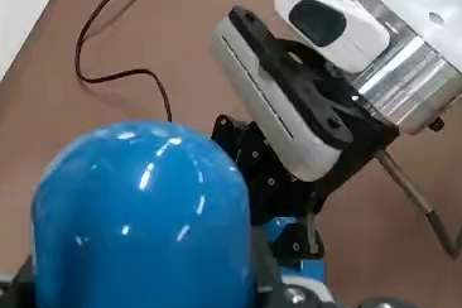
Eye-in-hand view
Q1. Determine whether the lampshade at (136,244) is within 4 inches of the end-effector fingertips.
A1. Yes.

